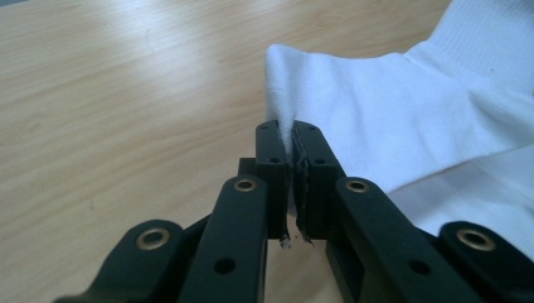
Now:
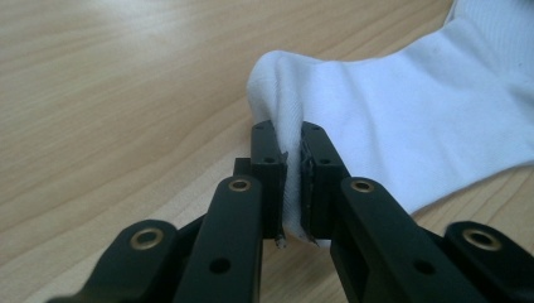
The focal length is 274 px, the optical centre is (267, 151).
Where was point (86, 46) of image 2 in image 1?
[187, 149]
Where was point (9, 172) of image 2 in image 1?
hidden
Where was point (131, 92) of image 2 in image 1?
hidden
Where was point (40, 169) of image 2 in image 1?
hidden
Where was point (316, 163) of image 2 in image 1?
on the gripper
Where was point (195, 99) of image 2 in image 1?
hidden
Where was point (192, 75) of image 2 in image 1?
hidden
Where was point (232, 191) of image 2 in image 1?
on the gripper
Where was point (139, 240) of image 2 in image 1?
on the gripper
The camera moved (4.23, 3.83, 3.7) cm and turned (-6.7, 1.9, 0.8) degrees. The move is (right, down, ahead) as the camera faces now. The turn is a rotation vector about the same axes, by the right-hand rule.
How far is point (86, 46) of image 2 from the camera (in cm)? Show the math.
Same point in image 1: (187, 149)
Lens distortion: small
Corrected for the turn = (187, 149) rotated by (6.7, -1.9, -0.8) degrees = (176, 118)
Disparity in x = 176 - 86 = 90 px
Pixels from centre = 176 - 267 = -91 px
Depth = (focal length · move right - pixels from centre · move ahead) / disparity = (274 · 4.23 - (-91) · 3.7) / 90 = (1159.02 - (-336.7)) / 90 = 1495.72 / 90 = 16.6 cm
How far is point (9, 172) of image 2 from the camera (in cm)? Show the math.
Same point in image 1: hidden, so can't triangulate
Estimated depth ≈ 12.3 cm
